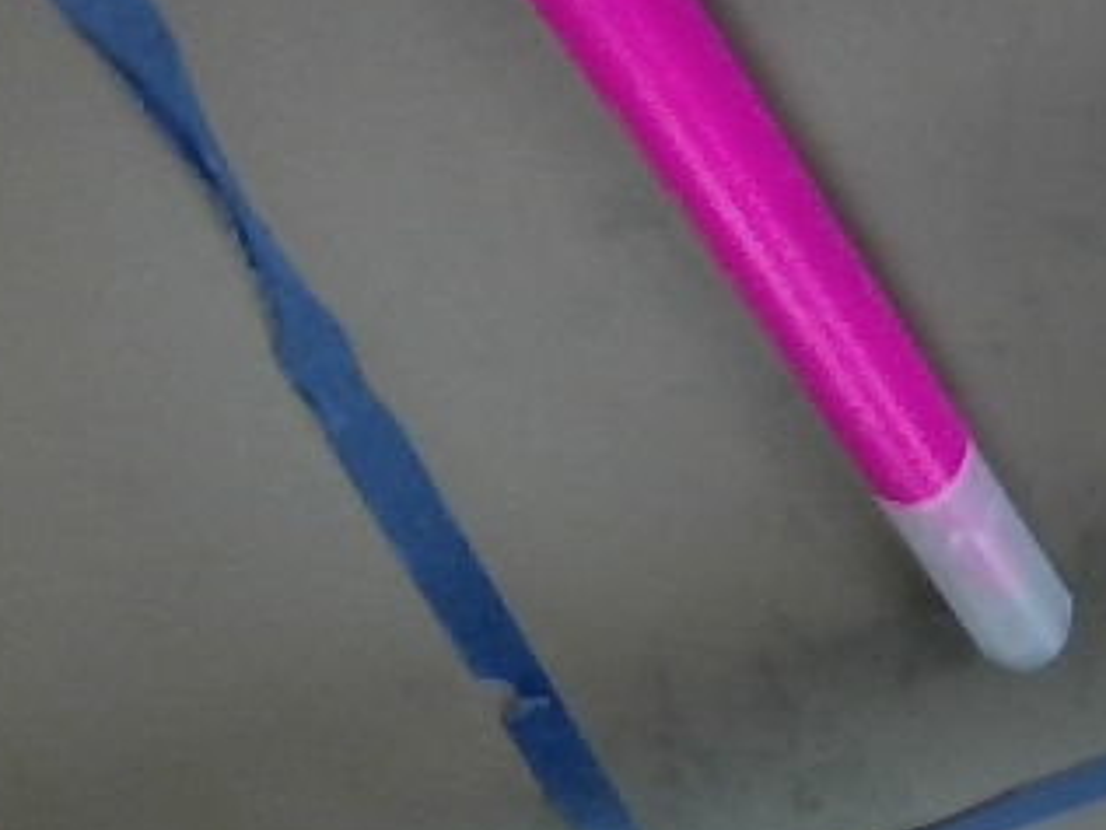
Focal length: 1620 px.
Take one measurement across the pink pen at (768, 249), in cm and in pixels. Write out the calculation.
True size ≈ 1.5 cm
Opposite edges: (728, 277), (827, 211)
Apparent size = √((827 − 728)² + (277 − 211)²) = 119 px
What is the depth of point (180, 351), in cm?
20.5
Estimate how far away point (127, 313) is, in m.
0.20
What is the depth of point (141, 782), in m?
0.24
